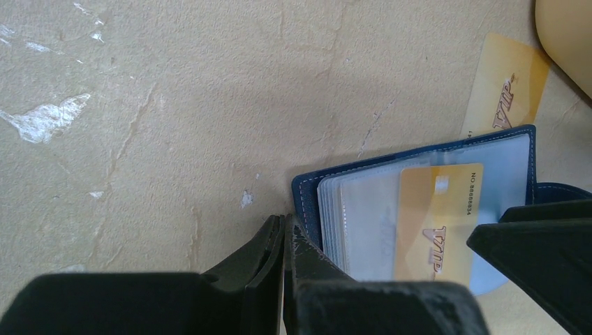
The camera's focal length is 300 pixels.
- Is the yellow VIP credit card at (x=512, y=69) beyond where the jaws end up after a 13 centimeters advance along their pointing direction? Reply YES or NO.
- NO
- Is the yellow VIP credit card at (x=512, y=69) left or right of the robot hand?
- right
